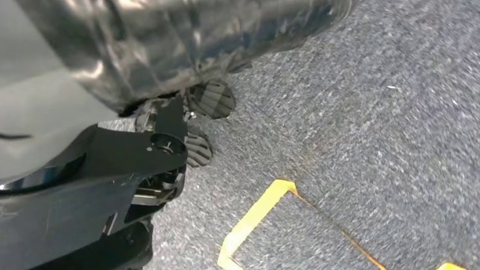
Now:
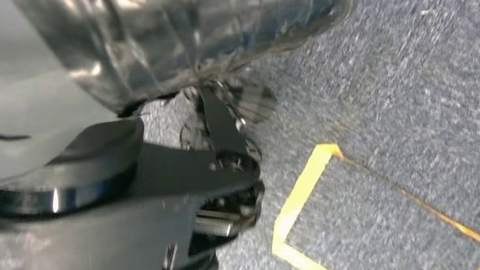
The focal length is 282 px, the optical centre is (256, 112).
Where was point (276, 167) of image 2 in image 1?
[235, 191]
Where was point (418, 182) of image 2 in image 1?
[356, 227]
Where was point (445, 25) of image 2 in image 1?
[406, 102]
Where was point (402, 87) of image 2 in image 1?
[359, 146]
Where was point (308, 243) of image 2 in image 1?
[252, 262]
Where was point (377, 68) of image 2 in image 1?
[342, 125]
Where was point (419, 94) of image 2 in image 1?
[372, 154]
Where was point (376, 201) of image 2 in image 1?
[318, 236]
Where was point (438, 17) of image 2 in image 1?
[401, 94]
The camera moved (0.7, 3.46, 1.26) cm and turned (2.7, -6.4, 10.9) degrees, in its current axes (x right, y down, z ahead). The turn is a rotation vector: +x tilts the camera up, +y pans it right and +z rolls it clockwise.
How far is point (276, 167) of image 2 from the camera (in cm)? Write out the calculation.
Match in image 1: (235, 191)
Lens distortion: small
Corrected for the turn = (235, 191) rotated by (-2.7, 6.4, -10.9) degrees = (283, 205)
Disparity in y = 205 − 167 = 38 px
Pixels from centre = 205 − 112 = 93 px
Depth = (focal length × move down − pixels from centre × move ahead) ÷ disparity = (282 × 3.46 − 93 × 1.26) ÷ 38 = (975.72 − 117.18) ÷ 38 = 858.54 ÷ 38 = 22.6 cm
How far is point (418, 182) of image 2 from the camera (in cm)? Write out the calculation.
Match in image 1: (356, 227)
Lens distortion: small
Corrected for the turn = (356, 227) rotated by (-2.7, 6.4, -10.9) degrees = (419, 223)
Disparity in y = 223 − 182 = 41 px
Pixels from centre = 223 − 112 = 111 px
Depth = (focal length × move down − pixels from centre × move ahead) ÷ disparity = (282 × 3.46 − 111 × 1.26) ÷ 41 = (975.72 − 139.86) ÷ 41 = 835.86 ÷ 41 = 20.4 cm
